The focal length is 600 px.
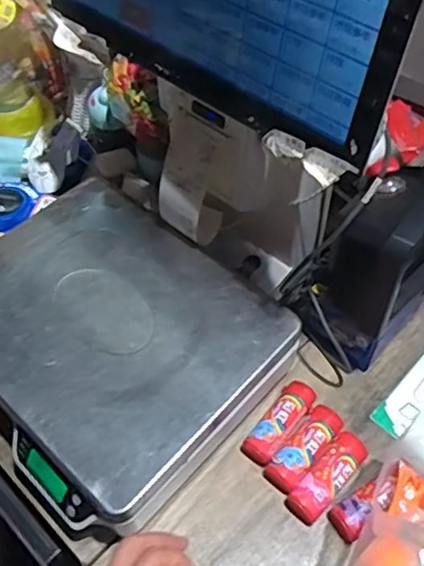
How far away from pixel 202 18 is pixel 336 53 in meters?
0.133

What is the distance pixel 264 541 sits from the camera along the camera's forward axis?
1.938 ft

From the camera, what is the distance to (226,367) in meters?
0.594

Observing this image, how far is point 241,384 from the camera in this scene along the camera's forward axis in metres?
0.583

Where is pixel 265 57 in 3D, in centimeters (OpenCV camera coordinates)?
(4.2, -17.6, 45.1)

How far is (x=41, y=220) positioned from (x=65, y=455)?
0.980 ft

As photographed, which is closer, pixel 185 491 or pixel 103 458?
pixel 103 458

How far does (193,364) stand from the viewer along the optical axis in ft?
1.962

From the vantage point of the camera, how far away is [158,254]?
692 millimetres

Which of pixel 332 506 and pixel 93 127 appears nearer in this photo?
pixel 332 506

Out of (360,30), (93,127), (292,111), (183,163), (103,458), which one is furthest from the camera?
(93,127)

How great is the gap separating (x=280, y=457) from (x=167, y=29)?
0.424 metres

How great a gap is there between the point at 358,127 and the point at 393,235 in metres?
0.136

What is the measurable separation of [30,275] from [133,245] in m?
0.119

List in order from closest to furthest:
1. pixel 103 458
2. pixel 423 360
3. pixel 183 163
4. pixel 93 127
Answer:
1. pixel 103 458
2. pixel 183 163
3. pixel 423 360
4. pixel 93 127

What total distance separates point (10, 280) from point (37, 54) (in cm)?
47.4

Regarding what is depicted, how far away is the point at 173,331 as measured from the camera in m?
0.624

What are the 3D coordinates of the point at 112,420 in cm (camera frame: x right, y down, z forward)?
(-9.1, 12.6, 57.1)

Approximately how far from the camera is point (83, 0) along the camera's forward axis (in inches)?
22.62

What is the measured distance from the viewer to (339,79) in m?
0.415

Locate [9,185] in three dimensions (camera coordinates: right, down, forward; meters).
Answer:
(-0.296, -0.146, 0.882)

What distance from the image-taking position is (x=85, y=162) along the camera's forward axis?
91.2cm
